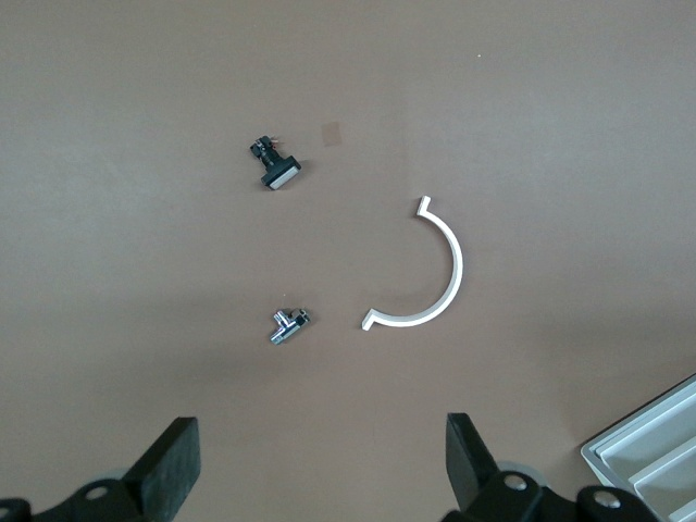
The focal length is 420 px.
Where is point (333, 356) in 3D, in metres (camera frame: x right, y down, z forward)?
(-0.025, 0.126, 0.589)

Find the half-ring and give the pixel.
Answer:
(457, 268)

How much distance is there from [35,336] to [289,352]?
0.36m

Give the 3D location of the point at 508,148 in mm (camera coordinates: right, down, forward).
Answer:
(206, -154, 552)

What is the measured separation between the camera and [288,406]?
59.9 cm

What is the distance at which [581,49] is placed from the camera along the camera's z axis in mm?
536

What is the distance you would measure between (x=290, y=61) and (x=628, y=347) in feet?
1.97

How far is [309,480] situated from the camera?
0.61 m

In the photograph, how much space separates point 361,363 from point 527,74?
44.2 centimetres

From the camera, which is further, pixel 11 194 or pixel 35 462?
pixel 35 462

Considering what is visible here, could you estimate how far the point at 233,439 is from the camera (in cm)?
60.6

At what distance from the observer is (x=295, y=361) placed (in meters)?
0.59

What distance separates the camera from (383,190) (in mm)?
560

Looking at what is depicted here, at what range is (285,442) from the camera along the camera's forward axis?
60.6 centimetres

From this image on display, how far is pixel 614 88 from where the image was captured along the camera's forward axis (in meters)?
0.54

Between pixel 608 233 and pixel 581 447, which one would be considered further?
pixel 581 447

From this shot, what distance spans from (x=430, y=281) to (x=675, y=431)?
0.39 m
